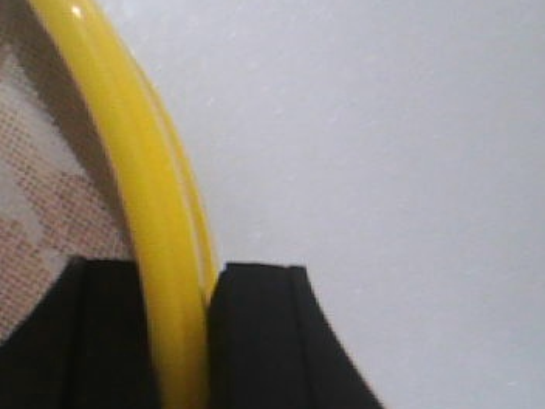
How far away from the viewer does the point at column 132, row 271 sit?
0.108 m
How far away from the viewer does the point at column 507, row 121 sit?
0.210 m
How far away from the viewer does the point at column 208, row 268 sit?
0.134 m
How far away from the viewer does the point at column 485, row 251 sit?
0.207 m
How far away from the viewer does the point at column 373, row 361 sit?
0.202 m
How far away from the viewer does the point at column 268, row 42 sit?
0.204 m
